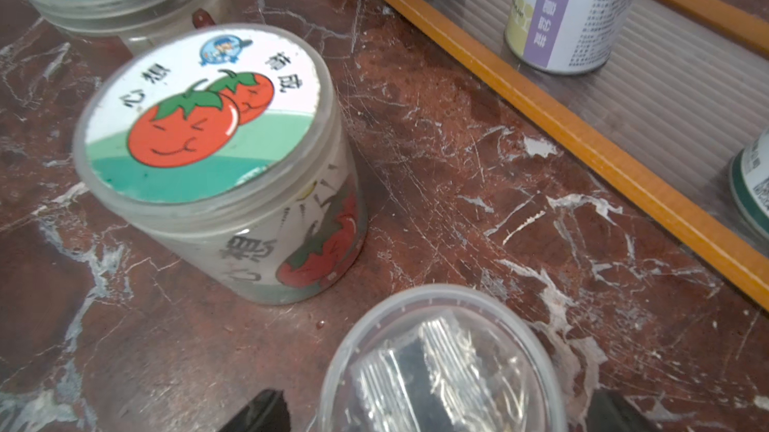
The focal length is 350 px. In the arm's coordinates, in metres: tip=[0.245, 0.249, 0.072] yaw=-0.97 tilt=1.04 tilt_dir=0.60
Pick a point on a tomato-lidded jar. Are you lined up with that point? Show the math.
Tomato-lidded jar: pixel (214, 152)
Where the gripper would land if lowered straight down: (438, 406)
Error right in the picture ≈ -0.071 m
Error up in the picture ≈ 0.063 m
Picture right, in the arm's axes = (cos(yaw), sin(yaw)) = (cos(-0.97), sin(-0.97)) = (0.565, -0.825)
Picture up, in the arm's axes = (-sin(yaw), cos(yaw)) = (0.825, 0.565)
Move = error right · picture right + error up · picture up = -0.071 · (0.565, -0.825) + 0.063 · (0.825, 0.565) = (0.012, 0.094) m
Target = tip + move = (0.245, 0.249) + (0.012, 0.094) = (0.257, 0.343) m
Distance to move = √(0.012² + 0.094²) = 0.095 m
Lined up (within 0.02 m)? 0.095 ≥ 0.02, so no
